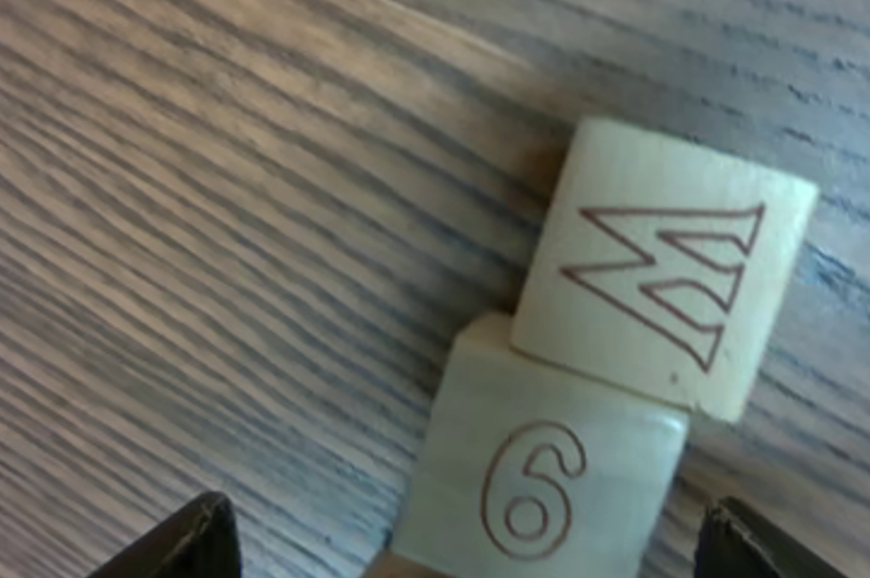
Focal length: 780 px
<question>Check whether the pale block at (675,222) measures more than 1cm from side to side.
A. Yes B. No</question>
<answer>A</answer>
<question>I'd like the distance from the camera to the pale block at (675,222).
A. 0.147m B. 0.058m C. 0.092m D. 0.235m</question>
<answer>C</answer>
